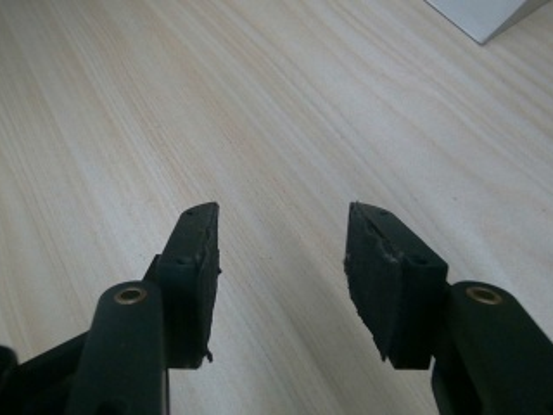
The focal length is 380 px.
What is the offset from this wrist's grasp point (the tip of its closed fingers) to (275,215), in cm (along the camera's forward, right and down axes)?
(6.0, -0.1, -0.5)

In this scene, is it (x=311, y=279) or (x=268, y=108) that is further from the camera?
(x=268, y=108)

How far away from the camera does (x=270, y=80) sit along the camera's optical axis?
0.20 m

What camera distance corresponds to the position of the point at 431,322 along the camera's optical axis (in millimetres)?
75

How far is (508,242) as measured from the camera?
0.16 m

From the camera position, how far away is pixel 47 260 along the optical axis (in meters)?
0.17

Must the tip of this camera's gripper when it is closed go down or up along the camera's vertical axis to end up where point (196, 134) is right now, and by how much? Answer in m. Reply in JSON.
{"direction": "up", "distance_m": 0.046}

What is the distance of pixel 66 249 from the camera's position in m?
0.17

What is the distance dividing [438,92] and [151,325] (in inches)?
6.87

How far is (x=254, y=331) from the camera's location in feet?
0.52

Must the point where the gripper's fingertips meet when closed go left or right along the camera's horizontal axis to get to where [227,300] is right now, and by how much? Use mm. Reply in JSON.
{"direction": "left", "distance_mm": 22}

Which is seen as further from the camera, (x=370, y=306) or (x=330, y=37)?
(x=330, y=37)

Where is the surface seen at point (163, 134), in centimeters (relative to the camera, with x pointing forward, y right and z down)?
(19.1, -5.9, -3.8)

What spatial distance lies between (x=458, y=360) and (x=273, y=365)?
0.10 m

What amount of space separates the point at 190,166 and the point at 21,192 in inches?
3.64

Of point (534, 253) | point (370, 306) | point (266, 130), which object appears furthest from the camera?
point (266, 130)

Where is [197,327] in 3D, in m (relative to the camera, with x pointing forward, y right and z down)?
(0.075, -0.016, 0.024)

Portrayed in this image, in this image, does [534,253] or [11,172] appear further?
[11,172]

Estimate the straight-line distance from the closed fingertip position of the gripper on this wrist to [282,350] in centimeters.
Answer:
6.5

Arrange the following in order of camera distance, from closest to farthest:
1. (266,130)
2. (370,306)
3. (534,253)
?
(370,306) → (534,253) → (266,130)

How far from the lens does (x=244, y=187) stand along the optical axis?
0.18m

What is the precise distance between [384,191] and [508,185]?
0.169ft

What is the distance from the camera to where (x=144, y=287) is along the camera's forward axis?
0.07 metres

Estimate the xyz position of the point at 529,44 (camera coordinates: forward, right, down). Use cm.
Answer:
(18.8, 12.1, -7.8)

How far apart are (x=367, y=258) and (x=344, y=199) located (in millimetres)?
84

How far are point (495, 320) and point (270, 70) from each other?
0.545 ft

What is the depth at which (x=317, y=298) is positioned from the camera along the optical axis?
15.9 centimetres
